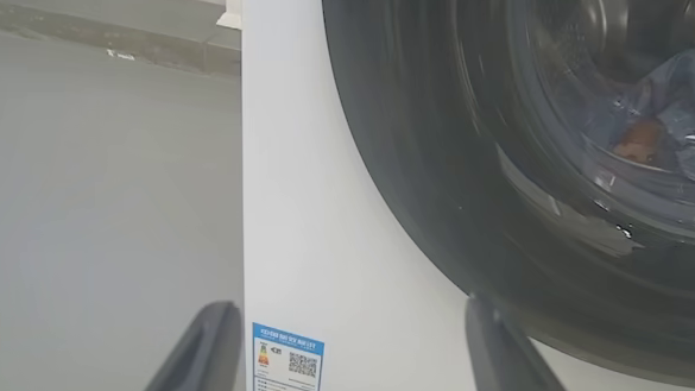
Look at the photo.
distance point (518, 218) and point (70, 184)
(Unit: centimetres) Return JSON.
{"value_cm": 75.1}
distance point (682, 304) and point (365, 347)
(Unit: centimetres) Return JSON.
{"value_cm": 24.6}
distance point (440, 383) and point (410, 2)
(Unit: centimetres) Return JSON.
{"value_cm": 31.5}
